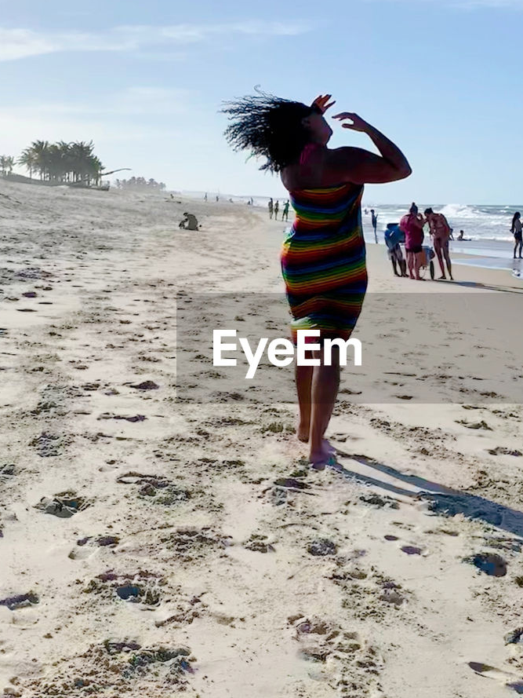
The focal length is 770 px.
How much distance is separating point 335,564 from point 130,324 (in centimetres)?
472

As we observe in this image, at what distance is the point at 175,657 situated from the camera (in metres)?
2.21

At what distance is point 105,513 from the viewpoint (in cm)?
313

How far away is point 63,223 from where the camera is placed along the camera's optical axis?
19.7 meters

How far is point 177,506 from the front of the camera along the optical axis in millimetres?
3264

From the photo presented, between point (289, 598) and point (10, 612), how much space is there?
0.88m

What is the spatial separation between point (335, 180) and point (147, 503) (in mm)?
1665

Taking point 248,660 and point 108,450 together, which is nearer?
point 248,660

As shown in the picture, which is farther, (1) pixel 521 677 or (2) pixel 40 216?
(2) pixel 40 216

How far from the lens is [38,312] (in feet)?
23.8

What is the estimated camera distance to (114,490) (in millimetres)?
3370

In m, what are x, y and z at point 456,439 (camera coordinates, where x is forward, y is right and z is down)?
(4.42, 1.12, 0.52)

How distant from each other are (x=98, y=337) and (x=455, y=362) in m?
3.04

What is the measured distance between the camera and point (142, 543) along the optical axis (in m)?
2.88

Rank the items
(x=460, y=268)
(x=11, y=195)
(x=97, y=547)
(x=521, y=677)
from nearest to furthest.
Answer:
(x=521, y=677)
(x=97, y=547)
(x=460, y=268)
(x=11, y=195)

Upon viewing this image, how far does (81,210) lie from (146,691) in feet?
88.7

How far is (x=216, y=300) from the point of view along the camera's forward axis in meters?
9.31

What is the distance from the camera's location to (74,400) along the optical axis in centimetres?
465

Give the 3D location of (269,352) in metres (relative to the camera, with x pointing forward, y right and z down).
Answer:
(6.66, 0.07, 0.03)

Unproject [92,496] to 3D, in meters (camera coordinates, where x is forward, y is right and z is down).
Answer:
(3.29, -0.71, 0.62)

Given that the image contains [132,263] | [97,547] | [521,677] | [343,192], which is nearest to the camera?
[521,677]

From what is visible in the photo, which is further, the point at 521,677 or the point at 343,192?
the point at 343,192

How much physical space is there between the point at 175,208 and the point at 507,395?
47.3 m
